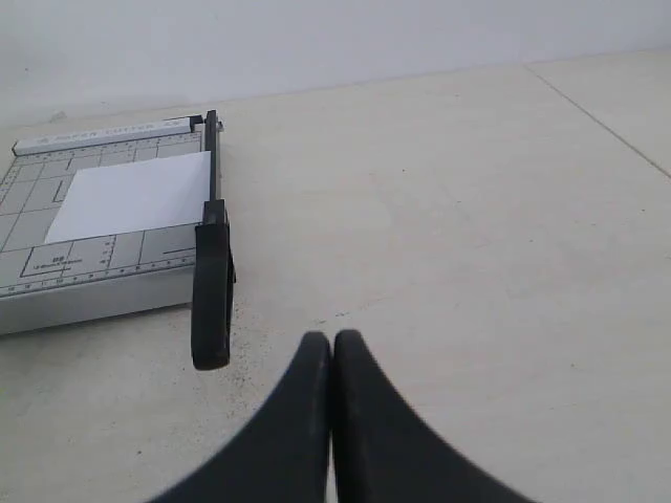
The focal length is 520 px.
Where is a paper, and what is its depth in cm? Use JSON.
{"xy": [157, 193], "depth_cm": 42.3}
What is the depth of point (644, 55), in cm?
68.6
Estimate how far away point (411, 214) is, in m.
0.44
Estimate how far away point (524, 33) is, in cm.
66.3
